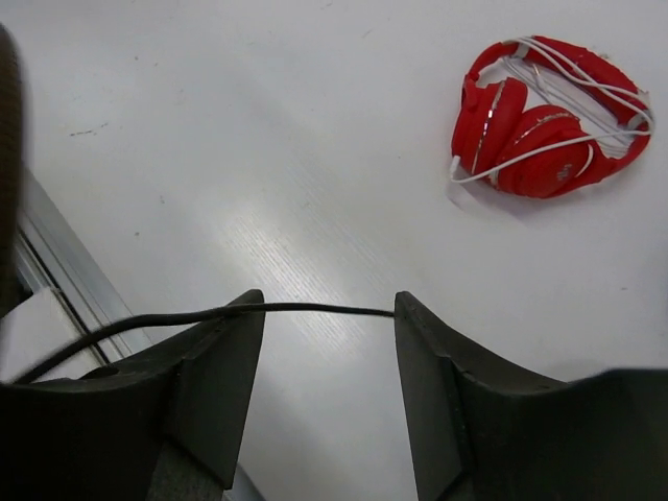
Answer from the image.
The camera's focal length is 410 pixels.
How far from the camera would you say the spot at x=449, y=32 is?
0.465 m.

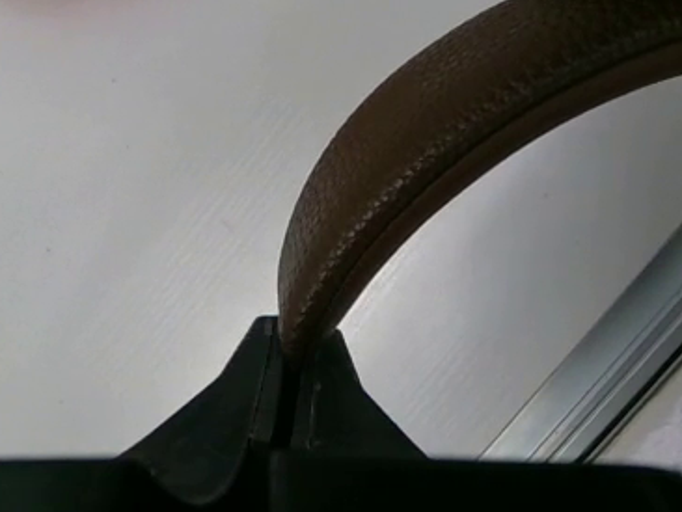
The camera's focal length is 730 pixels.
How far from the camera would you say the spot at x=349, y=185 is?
0.119 m.

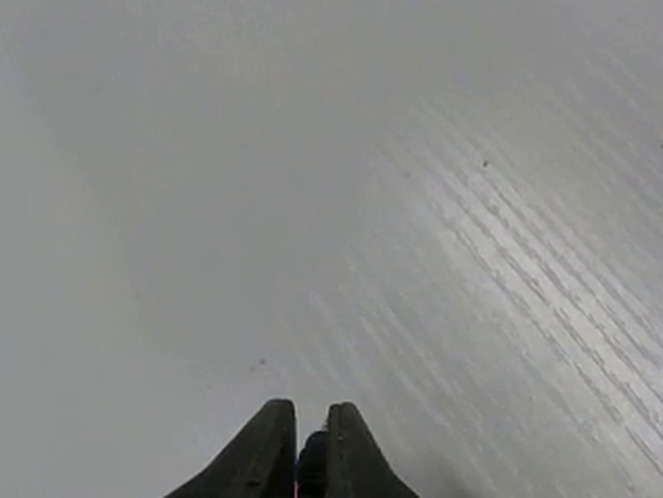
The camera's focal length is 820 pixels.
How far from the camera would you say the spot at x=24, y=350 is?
0.237 m.

